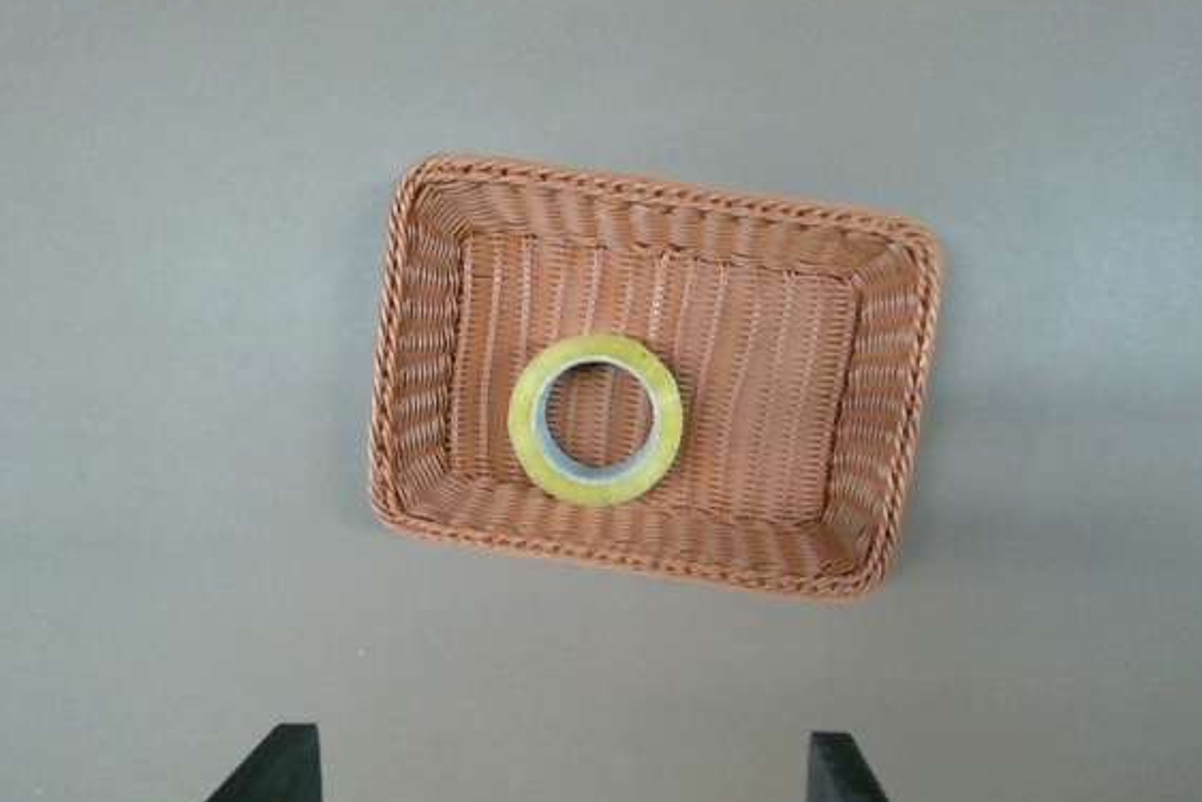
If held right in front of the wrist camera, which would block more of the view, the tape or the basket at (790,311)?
the basket

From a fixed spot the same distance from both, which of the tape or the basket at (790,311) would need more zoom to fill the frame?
the tape

